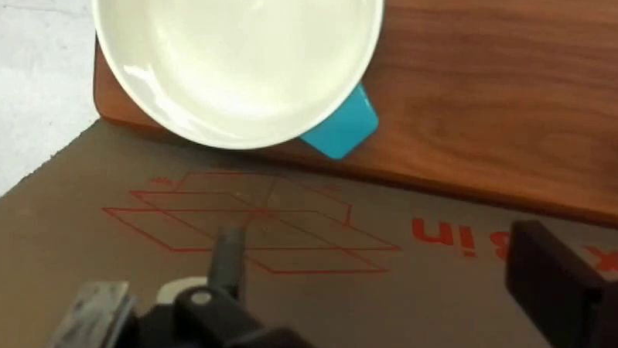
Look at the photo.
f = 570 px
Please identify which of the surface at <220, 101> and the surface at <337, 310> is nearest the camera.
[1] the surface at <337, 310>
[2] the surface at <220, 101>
1
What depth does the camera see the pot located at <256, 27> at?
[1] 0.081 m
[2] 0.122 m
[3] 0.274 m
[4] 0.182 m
3
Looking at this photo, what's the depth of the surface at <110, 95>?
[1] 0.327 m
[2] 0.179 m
1
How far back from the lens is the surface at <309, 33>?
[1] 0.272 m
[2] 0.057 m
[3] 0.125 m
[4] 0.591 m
1
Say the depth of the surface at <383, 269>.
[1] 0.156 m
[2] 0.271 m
2
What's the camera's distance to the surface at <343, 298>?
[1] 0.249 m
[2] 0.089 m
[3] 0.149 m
1
